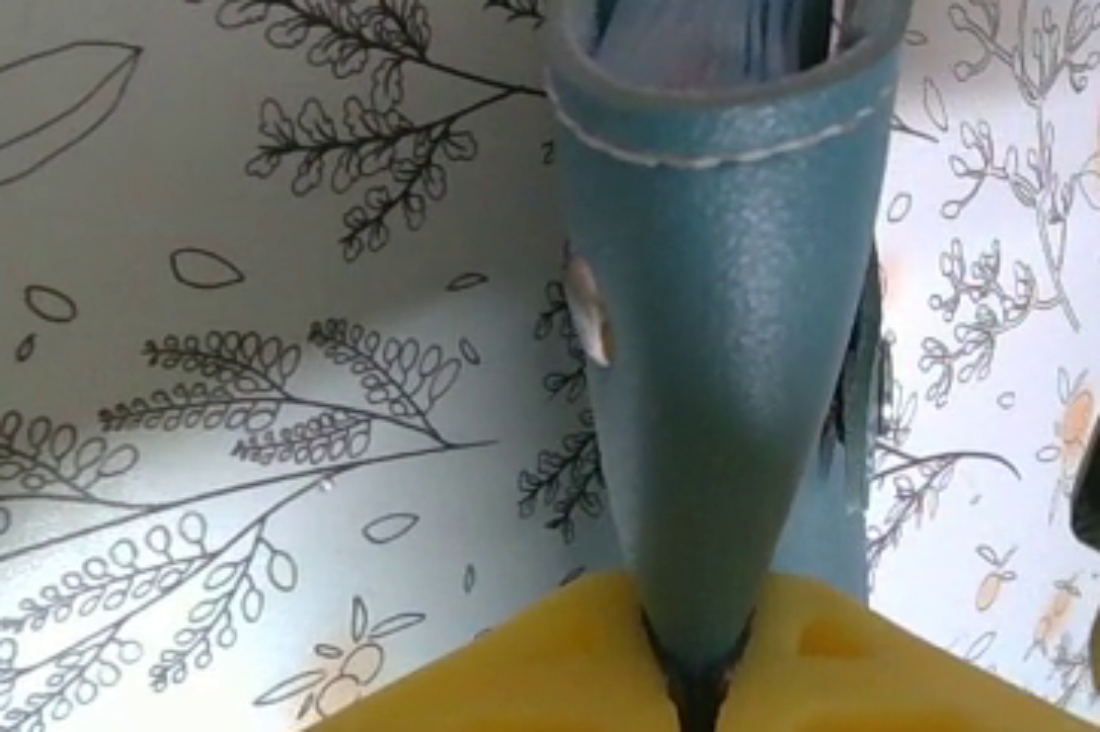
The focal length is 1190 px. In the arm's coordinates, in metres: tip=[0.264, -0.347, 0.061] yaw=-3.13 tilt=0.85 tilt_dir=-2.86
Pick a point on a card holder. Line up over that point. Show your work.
Card holder: at (724, 241)
Spot straight below the gripper: (377, 473)
Error right in the image ~ -0.016 m, after correcting for the viewing angle (in raw pixels, the point is right of the landing spot)
Error up in the image ~ 0.039 m
Image right, in the arm's axes = (cos(yaw), sin(yaw)) = (cos(-3.13), sin(-3.13)) = (-1.000, -0.012)
Image up, in the arm's axes = (-sin(yaw), cos(yaw)) = (0.012, -1.000)
Move = error right * image right + error up * image up = -0.016 * (-1.000, -0.012) + 0.039 * (0.012, -1.000) = (0.016, -0.039) m
Goal = tip + move = (0.264, -0.347) + (0.016, -0.039) = (0.280, -0.386) m
Length of the move = sqrt(0.016**2 + (-0.039)**2) = 0.042 m
Already lined up (within 0.02 m)? 0.042 >= 0.02, so no
